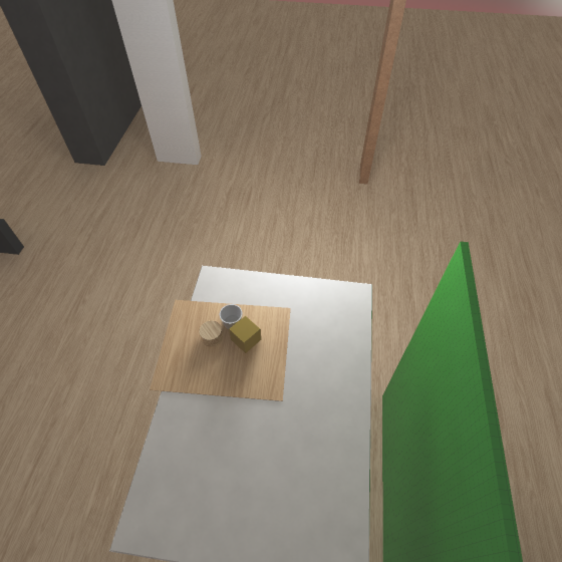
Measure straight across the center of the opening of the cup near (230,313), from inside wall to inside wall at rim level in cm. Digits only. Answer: 5.5
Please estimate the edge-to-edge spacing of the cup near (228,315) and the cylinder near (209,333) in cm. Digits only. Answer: 1.0
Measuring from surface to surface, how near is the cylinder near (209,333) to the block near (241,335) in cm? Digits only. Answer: 2.2
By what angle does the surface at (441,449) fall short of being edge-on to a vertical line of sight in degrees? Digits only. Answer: 0
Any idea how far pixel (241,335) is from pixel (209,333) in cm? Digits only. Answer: 8.8
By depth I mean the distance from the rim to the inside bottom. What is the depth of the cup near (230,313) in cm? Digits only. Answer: 4.2
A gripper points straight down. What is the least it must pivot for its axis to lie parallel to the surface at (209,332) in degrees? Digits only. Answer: 90
